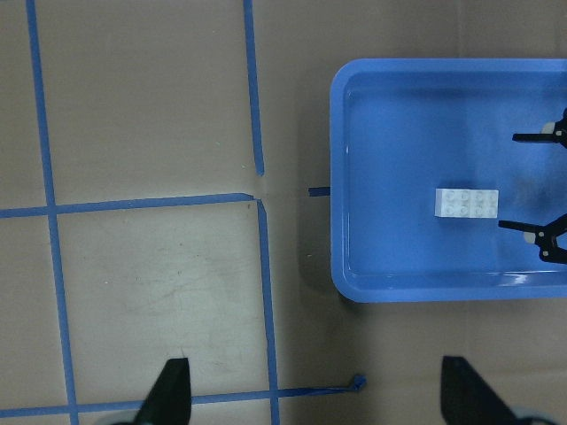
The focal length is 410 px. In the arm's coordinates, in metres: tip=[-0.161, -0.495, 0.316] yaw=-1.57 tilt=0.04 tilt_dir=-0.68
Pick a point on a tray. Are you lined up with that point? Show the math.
Tray: pixel (420, 126)
Where the gripper would land: (289, 242)
Gap right in the image ≈ 0.153 m
Gap up in the image ≈ 0.135 m
Image right, in the arm's axes = (cos(yaw), sin(yaw)) = (cos(-1.57), sin(-1.57)) = (0.001, -1.000)
Image up, in the arm's axes = (-sin(yaw), cos(yaw)) = (1.000, 0.001)
Move = gap right * image right + gap up * image up = 0.153 * (0.001, -1.000) + 0.135 * (1.000, 0.001) = (0.135, -0.153) m
Target = tip + move = (-0.161, -0.495) + (0.135, -0.153) = (-0.026, -0.648) m
Length of the move = sqrt(0.135^2 + (-0.153)^2) = 0.204 m
Lined up (within 0.02 m)? 0.204 >= 0.02, so no
